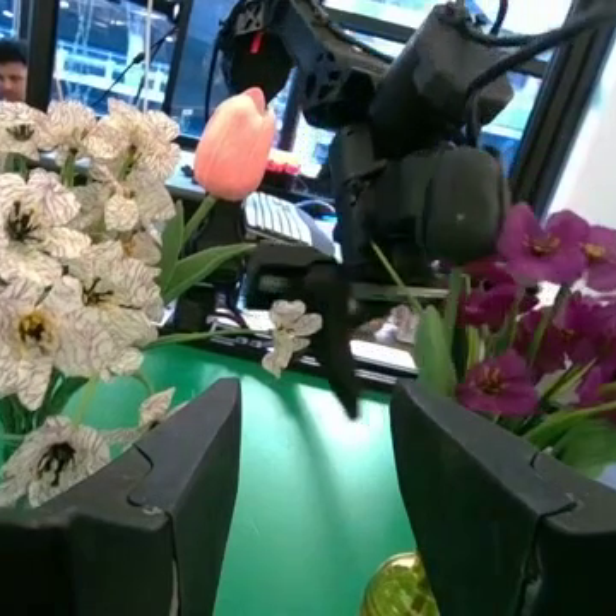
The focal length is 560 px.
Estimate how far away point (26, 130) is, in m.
0.227
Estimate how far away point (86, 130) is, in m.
0.224
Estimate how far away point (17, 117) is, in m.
0.230
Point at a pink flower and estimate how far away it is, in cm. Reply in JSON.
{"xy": [497, 392], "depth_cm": 21.1}
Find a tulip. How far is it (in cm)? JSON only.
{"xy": [238, 134], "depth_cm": 24.7}
